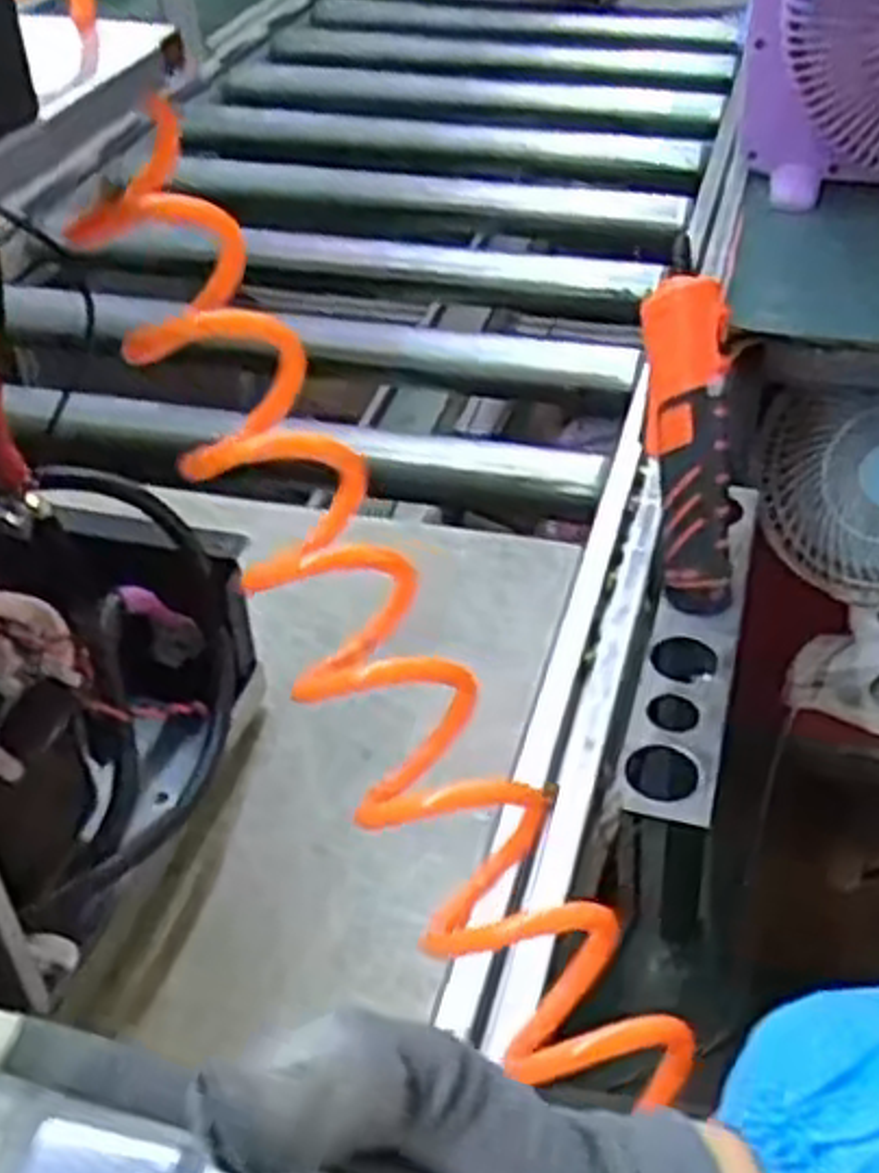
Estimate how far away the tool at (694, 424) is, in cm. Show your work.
Edge pixels: (680, 273), (696, 613)
Real size across the view ≈ 20.1 cm
Apparent size = √((696 − 680)² + (613 − 273)²) = 340 px
Focal length ≈ 1250 px
Depth = focal length × real size ÷ apparent size = 1250 × 20.1 ÷ 340 = 73.9 cm
